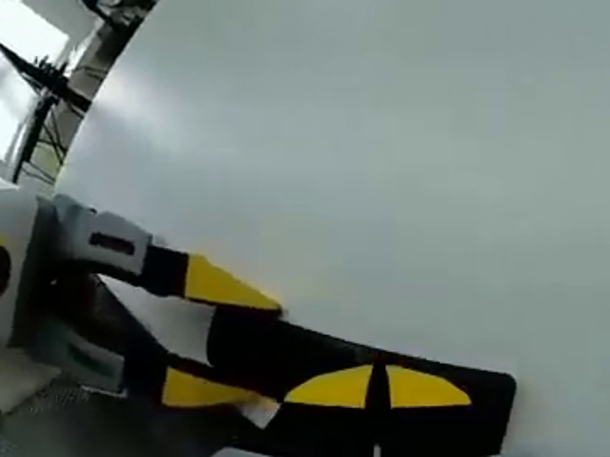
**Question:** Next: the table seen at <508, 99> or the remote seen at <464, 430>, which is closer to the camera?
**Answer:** remote

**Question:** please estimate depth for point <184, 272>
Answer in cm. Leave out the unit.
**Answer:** 16.2

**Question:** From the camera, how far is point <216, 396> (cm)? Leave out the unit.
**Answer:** 15.7

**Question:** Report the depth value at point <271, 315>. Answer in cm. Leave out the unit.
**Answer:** 17.4

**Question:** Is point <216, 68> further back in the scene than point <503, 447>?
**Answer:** Yes.

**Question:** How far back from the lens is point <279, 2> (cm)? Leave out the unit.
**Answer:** 30.9

